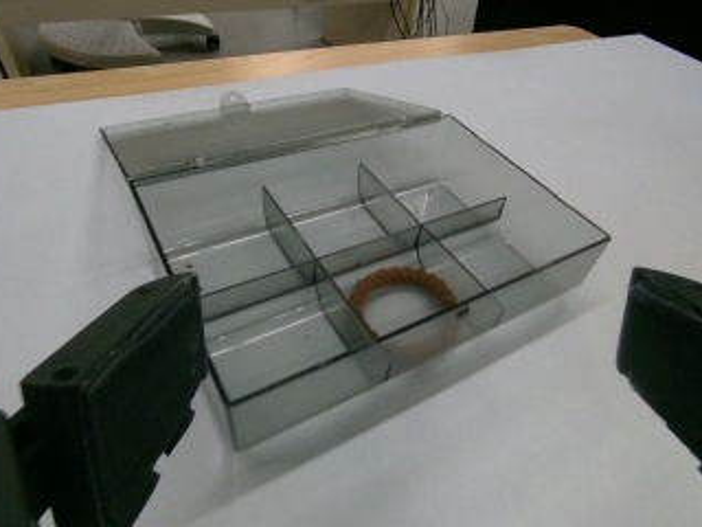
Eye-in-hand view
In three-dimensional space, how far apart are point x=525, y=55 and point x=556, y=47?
5.9 centimetres
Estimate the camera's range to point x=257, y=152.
23.8 centimetres from the camera.
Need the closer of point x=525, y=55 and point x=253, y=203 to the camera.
Point x=253, y=203, I think.
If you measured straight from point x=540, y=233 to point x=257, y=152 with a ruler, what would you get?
It comes to 15.2 centimetres.
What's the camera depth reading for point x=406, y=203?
About 29.2 centimetres.
